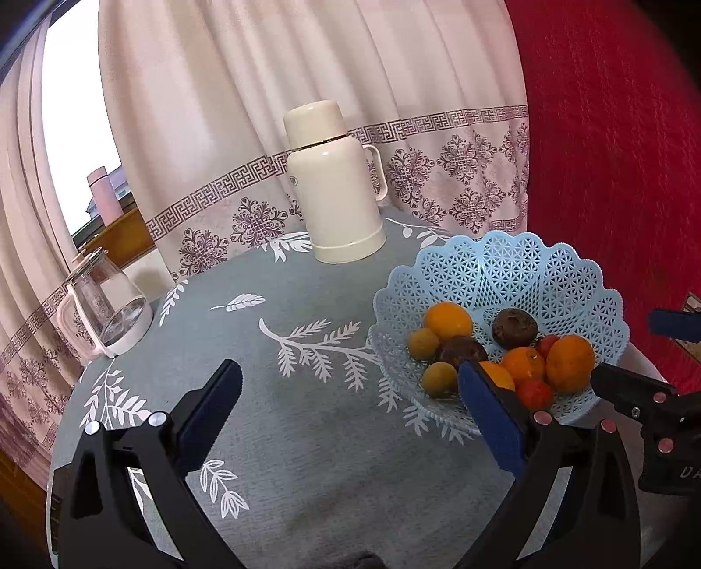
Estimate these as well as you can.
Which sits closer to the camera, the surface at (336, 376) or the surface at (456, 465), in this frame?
In the comparison between the surface at (336, 376) and the surface at (456, 465), the closer to the camera is the surface at (456, 465).

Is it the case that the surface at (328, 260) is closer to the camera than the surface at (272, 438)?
no

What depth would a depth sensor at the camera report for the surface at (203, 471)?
The distance between the lens and the surface at (203, 471) is 6.8 in.

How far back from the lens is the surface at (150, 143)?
The depth of the surface at (150, 143) is 16.1 in.

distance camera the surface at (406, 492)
Looking through the camera, the surface at (406, 492) is about 5.3 in away.

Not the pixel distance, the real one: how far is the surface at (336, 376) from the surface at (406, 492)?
The distance of the surface at (336, 376) from the surface at (406, 492) is about 4.9 in.

